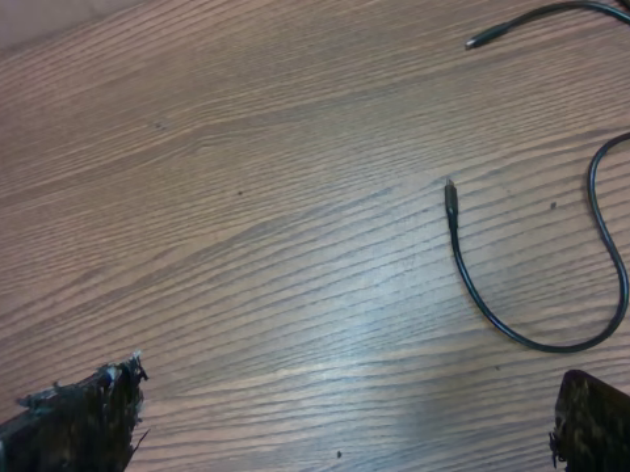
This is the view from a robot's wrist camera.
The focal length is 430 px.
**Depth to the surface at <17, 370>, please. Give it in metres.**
Roughly 0.388 m from the viewpoint.

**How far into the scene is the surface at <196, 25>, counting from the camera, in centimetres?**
The camera is 41.7 cm from the surface at <196, 25>.

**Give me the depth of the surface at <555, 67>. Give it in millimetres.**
Approximately 326 mm.

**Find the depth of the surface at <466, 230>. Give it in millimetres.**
Roughly 319 mm.

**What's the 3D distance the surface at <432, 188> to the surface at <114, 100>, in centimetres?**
About 31.2 cm apart.

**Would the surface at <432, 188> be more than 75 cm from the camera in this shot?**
No.

